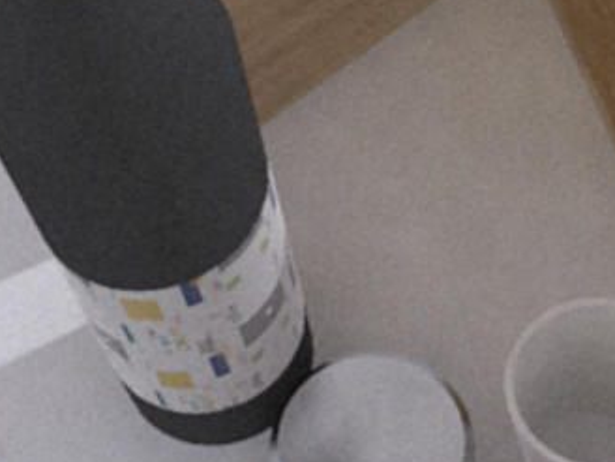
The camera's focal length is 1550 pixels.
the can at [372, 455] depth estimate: 637 mm
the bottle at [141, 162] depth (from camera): 479 mm
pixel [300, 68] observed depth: 743 mm
